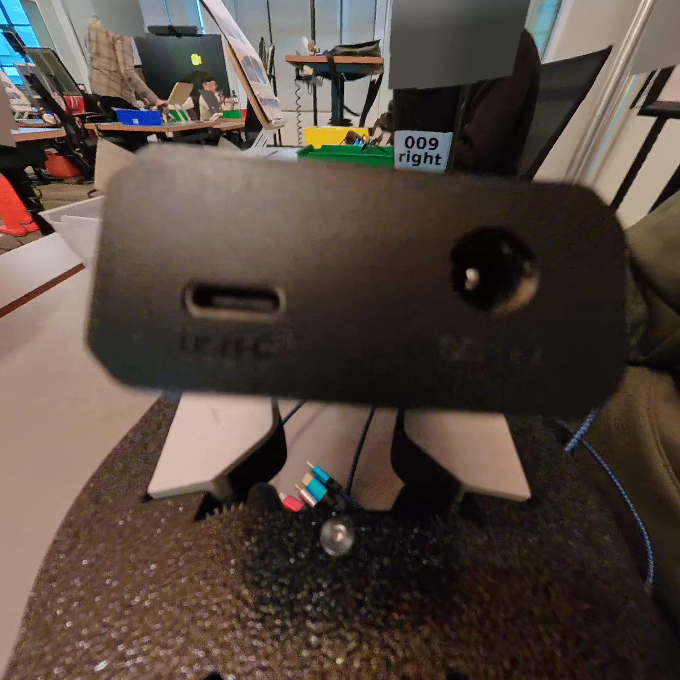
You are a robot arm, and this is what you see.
(1) Which one is more distant from the lens: the spot at (137,552) or the spot at (332,8)?
Solution: the spot at (332,8)
(2) Compute the norm of the vector from the spot at (171,18) to the spot at (78,250).
Solution: about 742 cm
(3) Between the spot at (72,6) and the spot at (454,480), how far is it?
Solution: about 834 cm
(4) what depth is the spot at (72,6) at
Solution: about 463 cm
(5) Camera-to-spot at (78,250) range?
Solution: about 37 cm
(6) distance camera the spot at (617,51)
Solution: about 265 cm
(7) closest to cam between the spot at (454,480) and the spot at (171,18)?
Solution: the spot at (454,480)
